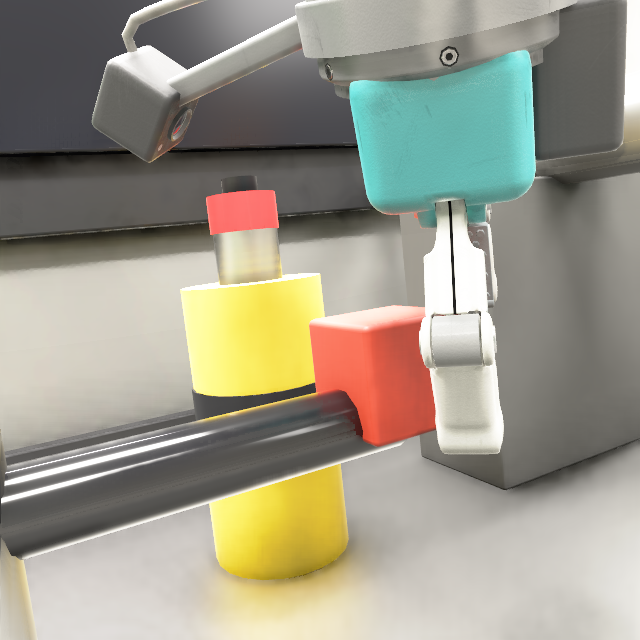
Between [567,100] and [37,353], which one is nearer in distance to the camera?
[567,100]

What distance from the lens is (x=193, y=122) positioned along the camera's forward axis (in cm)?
42.7

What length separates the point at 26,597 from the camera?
0.469ft

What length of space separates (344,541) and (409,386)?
166mm

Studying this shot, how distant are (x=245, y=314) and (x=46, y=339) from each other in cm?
21.3

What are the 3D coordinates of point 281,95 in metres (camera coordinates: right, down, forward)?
(-0.029, -0.167, 0.457)

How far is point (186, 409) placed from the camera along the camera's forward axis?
0.47m

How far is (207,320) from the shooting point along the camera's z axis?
28.1 centimetres

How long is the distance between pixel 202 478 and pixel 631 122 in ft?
0.90

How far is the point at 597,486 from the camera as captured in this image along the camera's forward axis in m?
0.35

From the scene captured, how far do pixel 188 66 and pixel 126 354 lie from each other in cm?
20.8

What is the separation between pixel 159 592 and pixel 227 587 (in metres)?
0.03

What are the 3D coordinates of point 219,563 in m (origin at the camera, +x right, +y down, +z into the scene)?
(-0.051, 0.123, 0.311)

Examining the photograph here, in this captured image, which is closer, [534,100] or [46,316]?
[534,100]

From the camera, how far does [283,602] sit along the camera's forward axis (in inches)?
10.68

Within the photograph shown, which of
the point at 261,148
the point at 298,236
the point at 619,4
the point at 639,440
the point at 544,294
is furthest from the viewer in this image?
the point at 298,236

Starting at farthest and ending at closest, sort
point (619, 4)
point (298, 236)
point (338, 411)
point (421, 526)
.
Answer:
point (298, 236) > point (421, 526) > point (338, 411) > point (619, 4)

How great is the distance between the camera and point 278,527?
28.8 cm

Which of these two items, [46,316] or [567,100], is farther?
[46,316]

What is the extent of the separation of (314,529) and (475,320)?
184 mm

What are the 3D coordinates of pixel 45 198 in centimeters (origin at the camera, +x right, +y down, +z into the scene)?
(-17.8, -7.9, 39.8)

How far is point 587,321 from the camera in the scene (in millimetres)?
385

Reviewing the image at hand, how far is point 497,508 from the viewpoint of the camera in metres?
0.34
